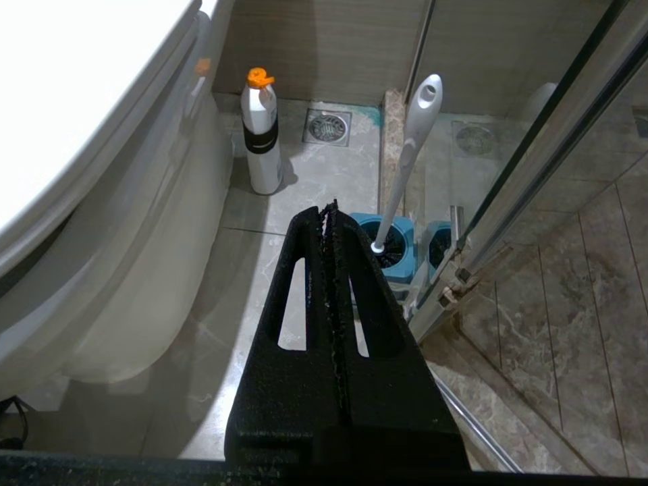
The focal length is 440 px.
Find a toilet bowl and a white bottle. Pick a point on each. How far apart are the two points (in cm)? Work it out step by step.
Toilet bowl: pixel (42, 289), depth ≈ 33.1 cm
White bottle: pixel (258, 95), depth ≈ 65.6 cm
Gap across the image ≈ 29.6 cm
Depth gap = 65.6 − 33.1 = 32.5 cm
Total distance = √(gap across the image² + depth gap²) = √(29.6² + 32.5²) = 44.0 cm
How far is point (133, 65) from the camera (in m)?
0.401
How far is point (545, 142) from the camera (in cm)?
27.3
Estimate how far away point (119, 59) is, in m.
0.405
